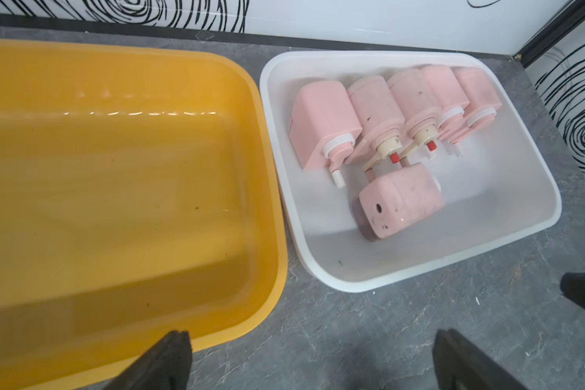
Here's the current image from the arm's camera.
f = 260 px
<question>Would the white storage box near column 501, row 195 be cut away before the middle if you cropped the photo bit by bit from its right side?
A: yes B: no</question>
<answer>A</answer>
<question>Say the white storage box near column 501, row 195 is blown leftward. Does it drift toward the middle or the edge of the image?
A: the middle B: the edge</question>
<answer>A</answer>
